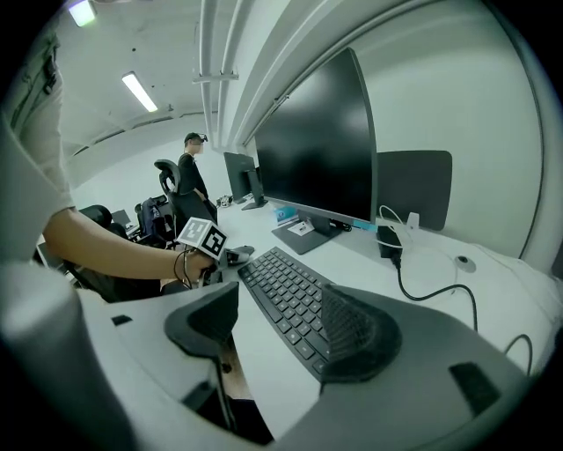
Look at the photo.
(1) Tell me the distance from the camera to the point at (283, 105). Give it in inches. Use a full sentence.
Solution: In this image, the depth of the point at (283, 105) is roughly 12.2 inches.
(2) From the camera, how far is the keyboard at pixel (286, 286) (inches)? Use a full sentence.
Solution: Relative to the camera, the keyboard at pixel (286, 286) sits at a depth of 9.9 inches.
(3) the depth at the point at (313, 151) (inches)? Use a full sentence.
Solution: The range from the camera to the point at (313, 151) is 10.8 inches.
(4) The point at (188, 110) is how far from the camera (inches)? Use a full sentence.
Solution: The distance from the camera to the point at (188, 110) is 98.3 inches.
(5) Determine whether the point at (310, 151) is positioned farther from the camera than the point at (246, 183).
Solution: No.
